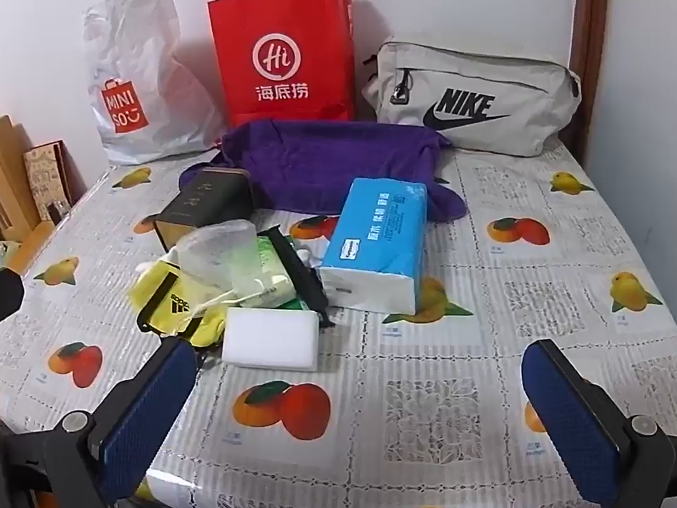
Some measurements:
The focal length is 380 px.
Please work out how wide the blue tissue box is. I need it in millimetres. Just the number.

89

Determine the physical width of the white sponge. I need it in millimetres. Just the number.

52

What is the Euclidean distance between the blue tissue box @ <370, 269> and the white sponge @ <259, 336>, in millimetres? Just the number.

115

